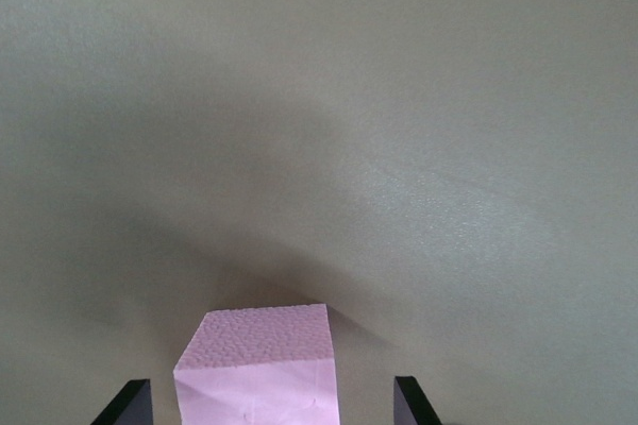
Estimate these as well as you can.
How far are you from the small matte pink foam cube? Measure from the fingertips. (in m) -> Around 0.017 m
